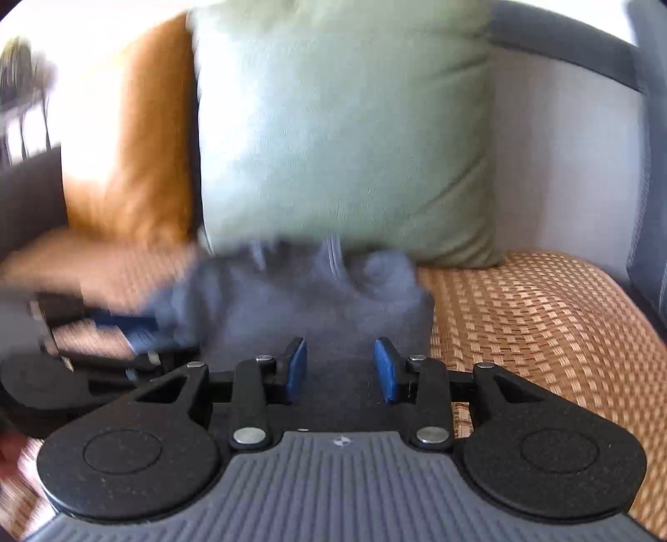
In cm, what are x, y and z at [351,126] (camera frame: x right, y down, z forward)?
(1.1, -16.3, 29.4)

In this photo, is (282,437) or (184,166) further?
(184,166)

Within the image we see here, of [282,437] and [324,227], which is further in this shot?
[324,227]

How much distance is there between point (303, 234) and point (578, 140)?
0.429 m

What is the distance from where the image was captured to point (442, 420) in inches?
2.51

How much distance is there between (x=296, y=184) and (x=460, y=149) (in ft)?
0.605

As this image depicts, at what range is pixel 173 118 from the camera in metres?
0.379

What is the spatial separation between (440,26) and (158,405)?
0.377 meters

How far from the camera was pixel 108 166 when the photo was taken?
0.403 metres

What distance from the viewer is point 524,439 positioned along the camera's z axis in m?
0.051

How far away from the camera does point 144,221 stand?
1.385 ft

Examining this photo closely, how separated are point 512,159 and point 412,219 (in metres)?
0.212

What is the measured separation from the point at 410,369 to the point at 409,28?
0.332 meters

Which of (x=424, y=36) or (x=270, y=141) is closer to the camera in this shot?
(x=424, y=36)

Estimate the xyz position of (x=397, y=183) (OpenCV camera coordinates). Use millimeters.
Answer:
(60, -103, 308)

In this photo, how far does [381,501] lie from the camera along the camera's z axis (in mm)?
42

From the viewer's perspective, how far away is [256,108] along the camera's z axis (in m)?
0.316

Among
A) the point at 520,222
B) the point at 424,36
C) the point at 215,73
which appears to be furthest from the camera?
the point at 520,222

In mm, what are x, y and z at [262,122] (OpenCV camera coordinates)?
(-92, -187, 319)

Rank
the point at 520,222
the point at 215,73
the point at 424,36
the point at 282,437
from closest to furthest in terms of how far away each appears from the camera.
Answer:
the point at 282,437, the point at 424,36, the point at 215,73, the point at 520,222

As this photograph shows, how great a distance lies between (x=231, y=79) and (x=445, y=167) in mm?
283

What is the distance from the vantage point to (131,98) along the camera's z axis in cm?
35.2

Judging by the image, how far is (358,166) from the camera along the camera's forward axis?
1.014 feet
